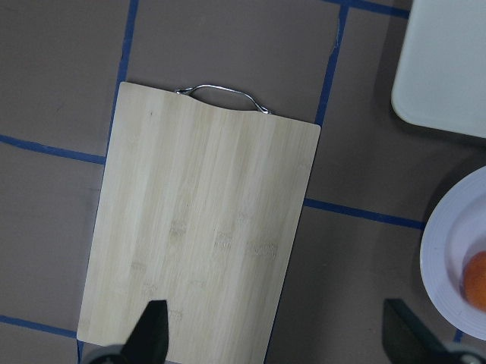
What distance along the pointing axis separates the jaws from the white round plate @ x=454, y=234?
Looking down the gripper's axis, the fingertips are behind the white round plate @ x=454, y=234 by 10.2 in.
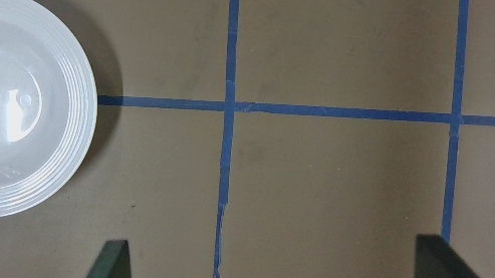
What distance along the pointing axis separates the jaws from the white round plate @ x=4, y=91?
Looking down the gripper's axis, the fingertips are behind the white round plate @ x=4, y=91 by 12.5 in.
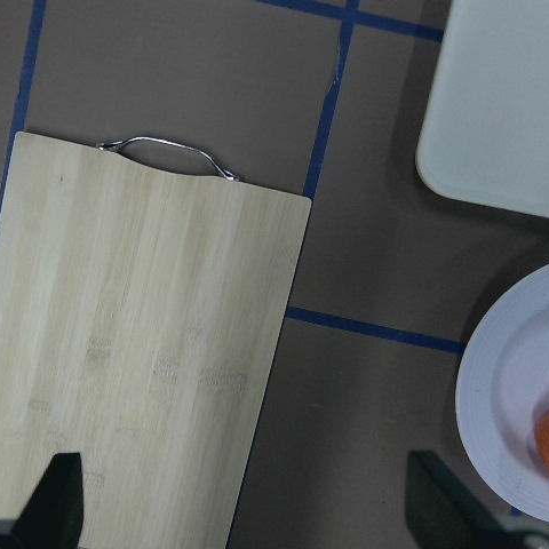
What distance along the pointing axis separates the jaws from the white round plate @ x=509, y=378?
Looking down the gripper's axis, the fingertips are behind the white round plate @ x=509, y=378 by 10.5 in.
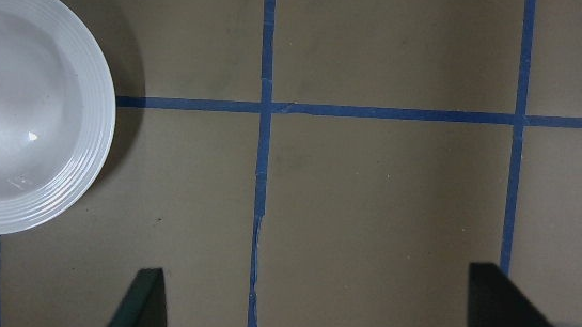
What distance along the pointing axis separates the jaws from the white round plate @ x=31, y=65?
Looking down the gripper's axis, the fingertips are behind the white round plate @ x=31, y=65 by 11.4 in.
